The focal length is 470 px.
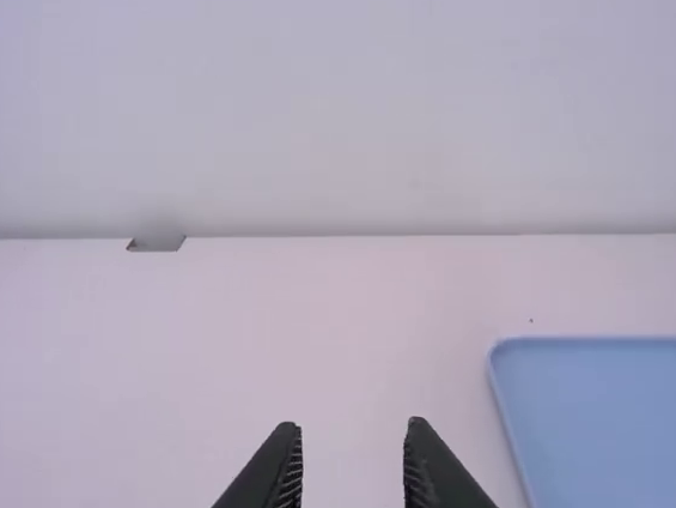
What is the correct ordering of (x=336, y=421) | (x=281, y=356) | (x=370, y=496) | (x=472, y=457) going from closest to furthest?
(x=370, y=496), (x=472, y=457), (x=336, y=421), (x=281, y=356)

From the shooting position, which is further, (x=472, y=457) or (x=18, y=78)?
(x=18, y=78)

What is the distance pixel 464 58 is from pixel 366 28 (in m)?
0.108

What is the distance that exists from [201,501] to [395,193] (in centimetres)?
40.0

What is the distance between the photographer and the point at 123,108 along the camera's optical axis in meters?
0.532

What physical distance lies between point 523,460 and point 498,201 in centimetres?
35.0

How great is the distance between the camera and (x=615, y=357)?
0.387 metres

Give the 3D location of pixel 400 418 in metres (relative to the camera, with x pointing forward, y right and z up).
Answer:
(0.347, 0.047, -0.124)

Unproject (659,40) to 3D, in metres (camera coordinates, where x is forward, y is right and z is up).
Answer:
(0.480, 0.332, 0.220)

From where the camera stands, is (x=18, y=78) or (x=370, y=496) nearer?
(x=370, y=496)

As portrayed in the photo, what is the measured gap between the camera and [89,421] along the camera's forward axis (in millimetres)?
352

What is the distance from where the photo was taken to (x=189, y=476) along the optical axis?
1.023 ft

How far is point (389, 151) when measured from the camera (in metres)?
0.553

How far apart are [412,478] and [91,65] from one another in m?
0.562

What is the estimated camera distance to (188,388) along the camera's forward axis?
0.377 m

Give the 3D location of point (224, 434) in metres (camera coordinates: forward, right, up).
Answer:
(0.340, -0.083, -0.132)

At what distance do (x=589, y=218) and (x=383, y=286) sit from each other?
0.303 m

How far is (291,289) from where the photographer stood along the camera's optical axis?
0.489 m

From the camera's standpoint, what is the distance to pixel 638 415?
0.338 m

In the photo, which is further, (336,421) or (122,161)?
(122,161)

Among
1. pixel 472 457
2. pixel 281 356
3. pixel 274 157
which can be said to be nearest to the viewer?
pixel 472 457

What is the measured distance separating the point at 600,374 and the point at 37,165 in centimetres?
64.0

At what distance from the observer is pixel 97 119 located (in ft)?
1.770
